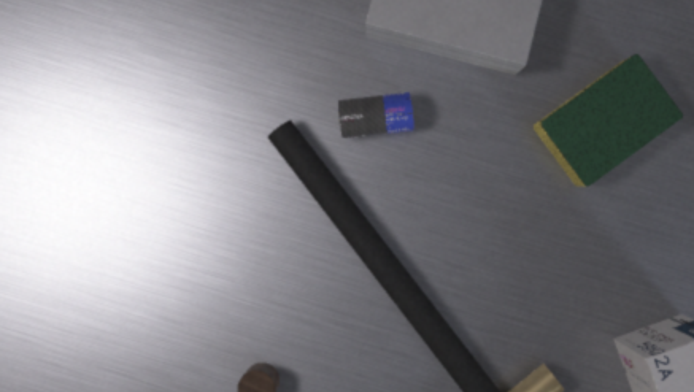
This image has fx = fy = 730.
The estimated distance from the battery at (x=375, y=115) to the surface at (x=237, y=319) is 21.0 cm.
The Euclidean distance from the cylinder at (x=258, y=384) to the surface at (x=396, y=297) measures 13.1 cm.
In camera coordinates, the cylinder at (x=258, y=384) has a depth of 60.4 cm.
